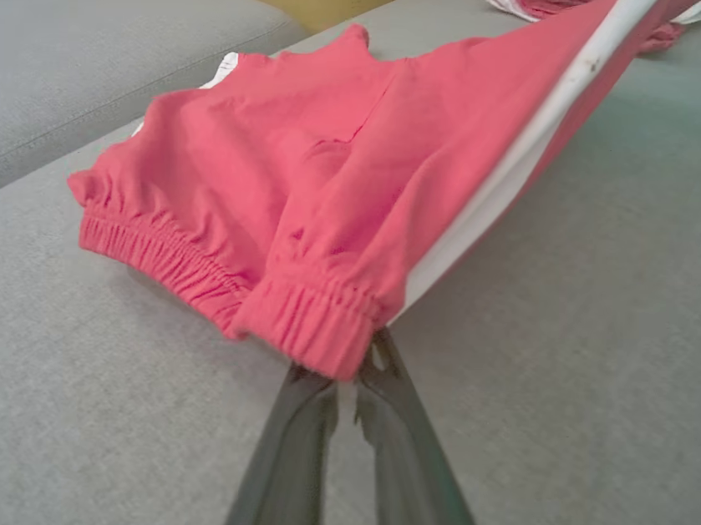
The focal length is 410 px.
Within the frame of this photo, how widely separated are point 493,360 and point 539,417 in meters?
0.03

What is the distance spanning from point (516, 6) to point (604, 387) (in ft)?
1.19

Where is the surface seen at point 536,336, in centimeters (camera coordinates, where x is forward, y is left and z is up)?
(17.2, -7.9, -3.2)

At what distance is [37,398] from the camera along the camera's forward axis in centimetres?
16.5

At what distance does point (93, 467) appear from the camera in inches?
5.68

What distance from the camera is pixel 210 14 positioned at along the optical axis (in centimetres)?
59.1

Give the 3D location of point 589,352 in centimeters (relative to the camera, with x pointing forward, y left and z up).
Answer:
(16.7, -9.9, -3.7)

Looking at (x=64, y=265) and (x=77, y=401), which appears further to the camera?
(x=64, y=265)

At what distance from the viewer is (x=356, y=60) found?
0.31m

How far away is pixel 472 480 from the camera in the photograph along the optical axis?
5.45 inches

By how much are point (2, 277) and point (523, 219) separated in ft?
0.93

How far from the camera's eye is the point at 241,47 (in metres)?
0.56

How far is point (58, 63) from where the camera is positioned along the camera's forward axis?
49.6cm

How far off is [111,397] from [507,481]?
0.16m

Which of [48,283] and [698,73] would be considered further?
[698,73]

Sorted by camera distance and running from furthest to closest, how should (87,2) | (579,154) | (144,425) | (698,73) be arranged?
(87,2) → (698,73) → (579,154) → (144,425)

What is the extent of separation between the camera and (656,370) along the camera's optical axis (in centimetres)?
16.3

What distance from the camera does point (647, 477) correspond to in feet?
0.46

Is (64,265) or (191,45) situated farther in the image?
(191,45)

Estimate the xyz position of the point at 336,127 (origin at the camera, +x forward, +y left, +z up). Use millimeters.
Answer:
(249, 9, 81)

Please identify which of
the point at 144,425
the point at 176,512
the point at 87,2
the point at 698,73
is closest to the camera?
the point at 176,512

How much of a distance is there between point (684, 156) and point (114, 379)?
329 millimetres

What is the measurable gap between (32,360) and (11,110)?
41.5 centimetres
